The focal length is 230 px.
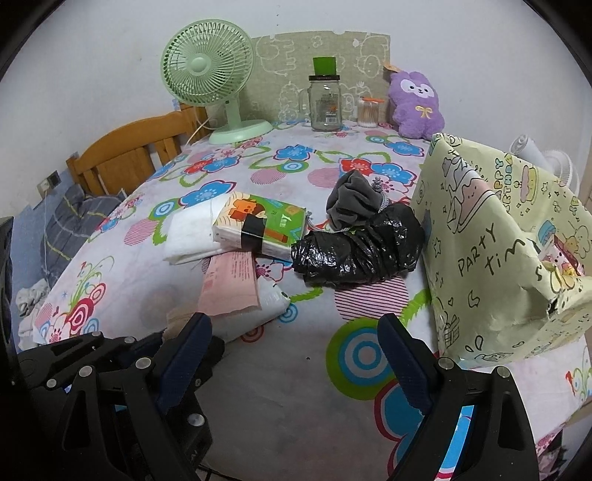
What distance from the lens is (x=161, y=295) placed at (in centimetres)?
17.9

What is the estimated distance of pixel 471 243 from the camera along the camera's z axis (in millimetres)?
91

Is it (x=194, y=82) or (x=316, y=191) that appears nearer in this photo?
(x=316, y=191)

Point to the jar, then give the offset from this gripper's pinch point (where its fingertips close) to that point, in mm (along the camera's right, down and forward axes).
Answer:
[326, 104], offset (69, -367, 294)

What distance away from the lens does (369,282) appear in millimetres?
161

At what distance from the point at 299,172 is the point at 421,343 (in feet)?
0.937

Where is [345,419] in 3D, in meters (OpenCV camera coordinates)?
(0.029, 0.094, 0.102)

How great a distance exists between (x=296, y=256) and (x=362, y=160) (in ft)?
0.855

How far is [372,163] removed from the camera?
0.327 meters

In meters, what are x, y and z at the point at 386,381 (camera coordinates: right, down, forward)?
(0.056, 0.078, 0.115)

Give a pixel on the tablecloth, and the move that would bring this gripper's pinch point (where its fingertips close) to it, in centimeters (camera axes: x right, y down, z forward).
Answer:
(296,370), offset (0.1, 3.6, -0.1)

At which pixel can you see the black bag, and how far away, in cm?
[360, 249], 16.2 cm

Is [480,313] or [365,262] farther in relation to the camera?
[365,262]

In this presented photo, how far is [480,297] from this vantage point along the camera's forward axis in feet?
0.260

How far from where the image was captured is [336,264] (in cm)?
15.4

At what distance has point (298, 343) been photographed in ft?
0.463

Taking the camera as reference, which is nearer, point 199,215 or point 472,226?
point 472,226

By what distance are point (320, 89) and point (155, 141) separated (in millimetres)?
605

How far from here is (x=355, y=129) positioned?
479 millimetres

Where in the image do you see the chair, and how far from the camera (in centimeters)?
(129, 154), 67.7 centimeters

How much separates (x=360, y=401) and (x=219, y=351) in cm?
9.3
